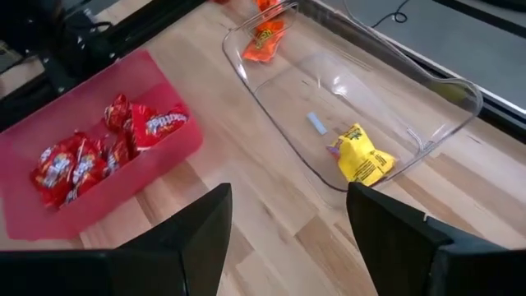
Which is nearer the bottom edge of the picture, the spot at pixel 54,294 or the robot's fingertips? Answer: the spot at pixel 54,294
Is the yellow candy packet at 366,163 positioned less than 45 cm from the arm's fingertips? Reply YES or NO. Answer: YES
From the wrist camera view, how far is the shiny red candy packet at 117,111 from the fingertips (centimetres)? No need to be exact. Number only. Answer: 40
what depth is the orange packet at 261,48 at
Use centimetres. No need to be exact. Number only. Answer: 44
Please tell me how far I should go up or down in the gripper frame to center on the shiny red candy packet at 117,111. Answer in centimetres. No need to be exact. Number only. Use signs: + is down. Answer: 4
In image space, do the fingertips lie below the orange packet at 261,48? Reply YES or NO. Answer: YES
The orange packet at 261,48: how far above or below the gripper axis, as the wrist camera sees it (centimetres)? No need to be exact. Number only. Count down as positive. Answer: -6
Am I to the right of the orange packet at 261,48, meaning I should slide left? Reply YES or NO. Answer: YES
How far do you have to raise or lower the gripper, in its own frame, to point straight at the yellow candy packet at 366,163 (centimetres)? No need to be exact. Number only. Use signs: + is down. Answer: 7
